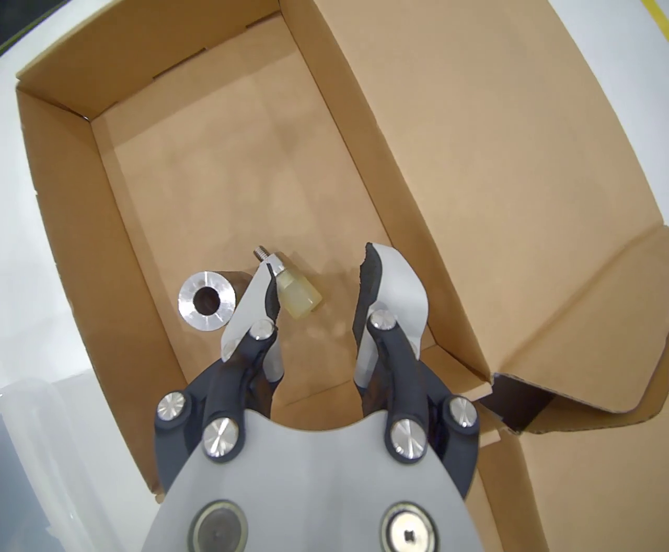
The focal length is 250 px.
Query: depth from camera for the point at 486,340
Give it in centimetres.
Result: 12.4 centimetres
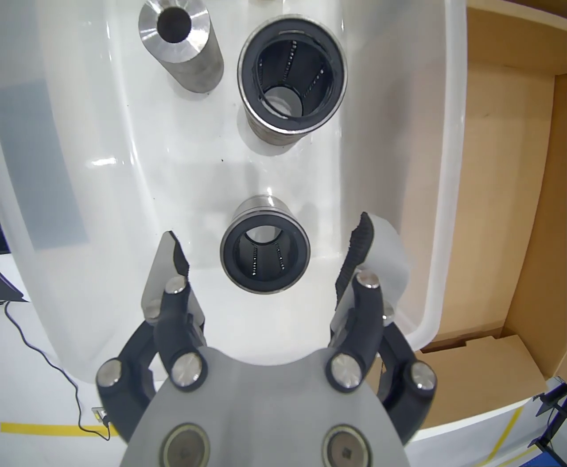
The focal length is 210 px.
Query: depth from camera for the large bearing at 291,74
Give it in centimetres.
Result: 13.1 centimetres
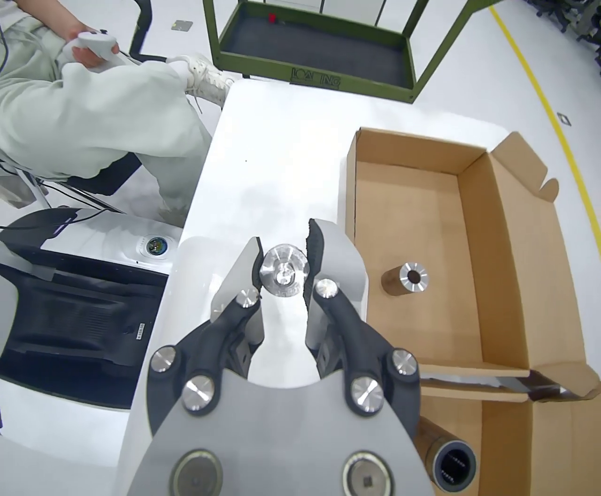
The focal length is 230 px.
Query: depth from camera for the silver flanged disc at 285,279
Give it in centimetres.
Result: 11.0 centimetres
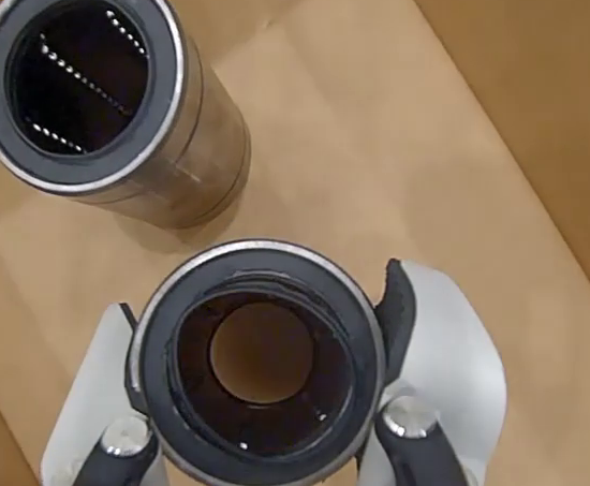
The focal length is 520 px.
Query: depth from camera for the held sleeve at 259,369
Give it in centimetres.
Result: 16.7 centimetres
